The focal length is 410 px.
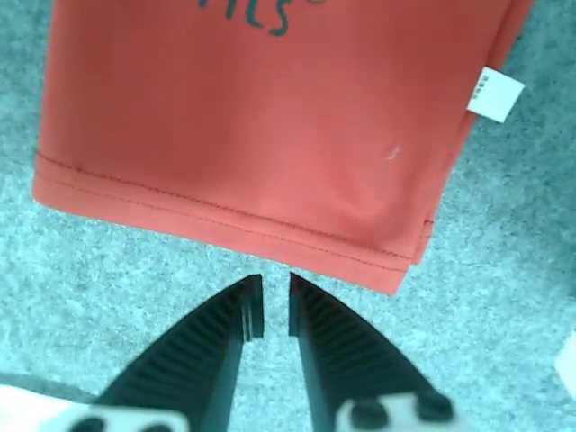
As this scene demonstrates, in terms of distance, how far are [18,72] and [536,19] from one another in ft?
0.60

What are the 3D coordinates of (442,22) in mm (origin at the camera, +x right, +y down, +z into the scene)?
(52, -65, 137)

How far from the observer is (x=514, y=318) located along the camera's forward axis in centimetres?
19.7

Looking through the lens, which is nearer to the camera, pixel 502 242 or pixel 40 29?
pixel 40 29

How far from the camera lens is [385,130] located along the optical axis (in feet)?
0.49

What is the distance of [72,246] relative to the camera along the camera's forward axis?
0.542 feet

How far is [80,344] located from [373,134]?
15.5cm

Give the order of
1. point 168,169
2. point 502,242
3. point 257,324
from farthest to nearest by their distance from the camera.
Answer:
point 502,242, point 168,169, point 257,324

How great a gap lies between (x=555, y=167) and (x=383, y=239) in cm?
7.9

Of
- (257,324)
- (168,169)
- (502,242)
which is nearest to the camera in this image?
(257,324)

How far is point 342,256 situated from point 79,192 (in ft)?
0.33

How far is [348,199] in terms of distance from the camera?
0.16 m

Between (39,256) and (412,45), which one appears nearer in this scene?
(412,45)

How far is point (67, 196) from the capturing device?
5.63 inches

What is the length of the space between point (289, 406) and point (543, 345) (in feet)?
0.43

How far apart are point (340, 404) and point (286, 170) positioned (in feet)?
0.29

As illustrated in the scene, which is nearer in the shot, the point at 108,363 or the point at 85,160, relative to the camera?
the point at 85,160

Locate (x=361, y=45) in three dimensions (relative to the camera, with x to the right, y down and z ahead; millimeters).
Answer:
(25, -58, 137)

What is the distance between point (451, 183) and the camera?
17.0cm

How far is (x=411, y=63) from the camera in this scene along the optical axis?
0.14 m

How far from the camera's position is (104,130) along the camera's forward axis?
0.14 m

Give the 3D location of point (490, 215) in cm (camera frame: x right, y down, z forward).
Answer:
(8.8, 0.0, 17.6)

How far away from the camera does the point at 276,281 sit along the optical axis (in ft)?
0.59
